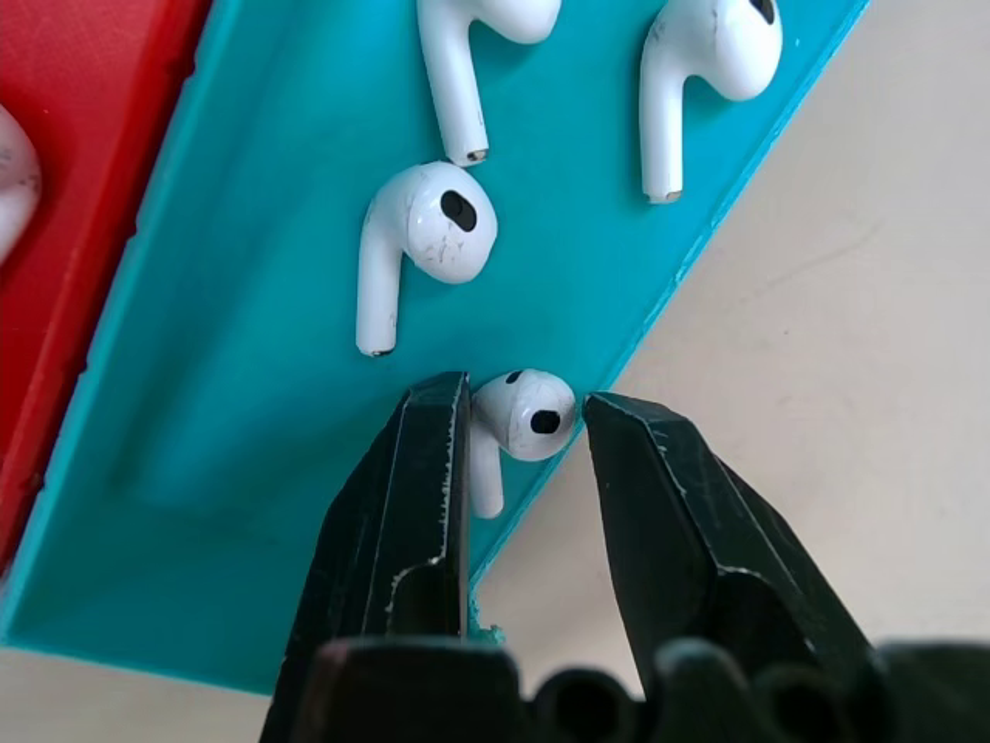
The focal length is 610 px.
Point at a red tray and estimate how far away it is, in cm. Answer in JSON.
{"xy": [95, 70], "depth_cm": 7.4}
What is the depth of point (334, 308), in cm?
9.4
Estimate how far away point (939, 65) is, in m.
0.098
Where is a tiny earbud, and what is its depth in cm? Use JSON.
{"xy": [430, 215], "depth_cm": 8.1}
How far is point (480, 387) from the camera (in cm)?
10.2
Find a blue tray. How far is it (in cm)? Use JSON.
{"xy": [228, 403], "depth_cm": 9.3}
